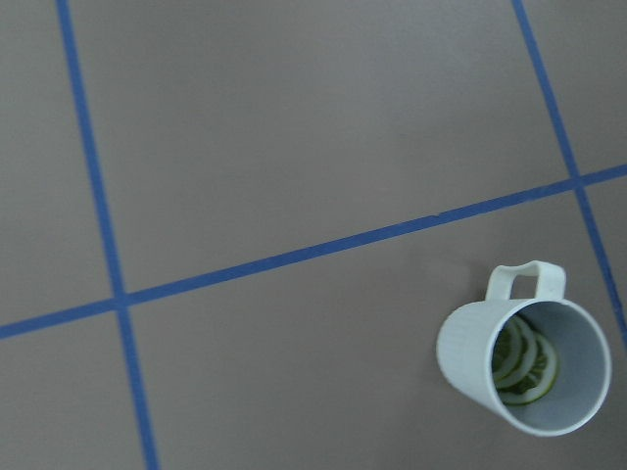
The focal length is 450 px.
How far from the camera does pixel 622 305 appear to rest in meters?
0.398

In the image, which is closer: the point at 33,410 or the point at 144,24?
the point at 33,410

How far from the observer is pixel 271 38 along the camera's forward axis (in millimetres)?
404

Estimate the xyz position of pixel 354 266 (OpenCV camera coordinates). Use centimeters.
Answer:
(3.4, 2.5, 38.3)

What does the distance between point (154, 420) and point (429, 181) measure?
0.983 feet

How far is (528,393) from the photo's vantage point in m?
0.336

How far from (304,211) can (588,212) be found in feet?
0.835

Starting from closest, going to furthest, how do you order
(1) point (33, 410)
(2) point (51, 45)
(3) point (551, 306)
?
(3) point (551, 306) < (1) point (33, 410) < (2) point (51, 45)

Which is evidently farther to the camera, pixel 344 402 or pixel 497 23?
pixel 497 23

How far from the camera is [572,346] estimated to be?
1.061ft

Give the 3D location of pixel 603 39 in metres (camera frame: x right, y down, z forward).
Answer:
(0.276, -0.188, 0.430)

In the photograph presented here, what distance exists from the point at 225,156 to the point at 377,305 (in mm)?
180

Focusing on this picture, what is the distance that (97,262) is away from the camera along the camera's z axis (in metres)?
0.367

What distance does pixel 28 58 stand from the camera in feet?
1.260

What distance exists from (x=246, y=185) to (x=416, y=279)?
165 mm

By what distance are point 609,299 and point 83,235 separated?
0.451 m

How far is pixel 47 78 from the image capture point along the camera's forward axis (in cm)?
38.3

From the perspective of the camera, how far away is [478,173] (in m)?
0.402

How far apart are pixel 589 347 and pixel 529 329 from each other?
48mm

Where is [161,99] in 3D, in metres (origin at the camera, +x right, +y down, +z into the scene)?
(-0.130, -0.118, 0.389)

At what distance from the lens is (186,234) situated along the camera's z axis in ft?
1.232

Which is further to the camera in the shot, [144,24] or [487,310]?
[144,24]

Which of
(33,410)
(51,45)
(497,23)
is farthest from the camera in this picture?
(497,23)
